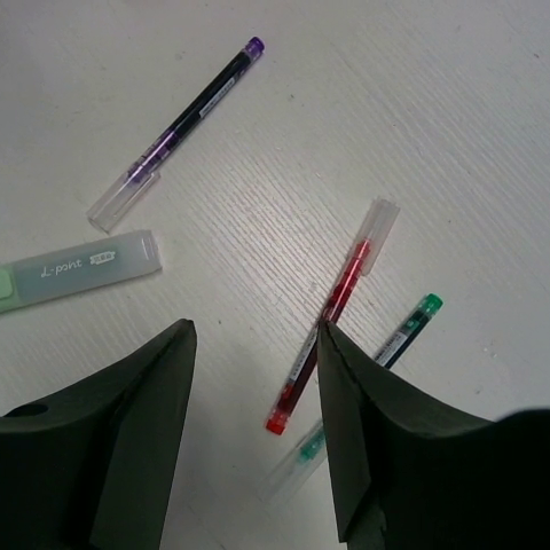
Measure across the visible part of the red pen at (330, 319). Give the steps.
Actual size ~ 14.3 cm
Edges: (275, 433), (388, 202)
Size in the image = sqrt((388 - 275)**2 + (433 - 202)**2) = 257 px
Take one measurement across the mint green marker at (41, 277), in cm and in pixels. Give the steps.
Actual size ~ 2.3 cm
Edges: (36, 257), (47, 299)
Size in the image = sqrt((47 - 36)**2 + (299 - 257)**2) = 43 px
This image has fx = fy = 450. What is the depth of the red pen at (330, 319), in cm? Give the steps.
Depth = focal length * actual size / size in the image = 450 * 14.3 / 257 = 25.0 cm
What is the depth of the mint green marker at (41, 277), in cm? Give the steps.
Depth = focal length * actual size / size in the image = 450 * 2.3 / 43 = 24.1 cm
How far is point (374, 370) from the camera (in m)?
0.10
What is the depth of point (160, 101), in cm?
25.8
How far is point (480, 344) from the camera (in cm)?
25.1
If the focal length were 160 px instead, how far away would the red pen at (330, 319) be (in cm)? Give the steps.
Depth = focal length * actual size / size in the image = 160 * 14.3 / 257 = 8.9 cm
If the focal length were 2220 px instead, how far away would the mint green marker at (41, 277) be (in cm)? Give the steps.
Depth = focal length * actual size / size in the image = 2220 * 2.3 / 43 = 118.7 cm
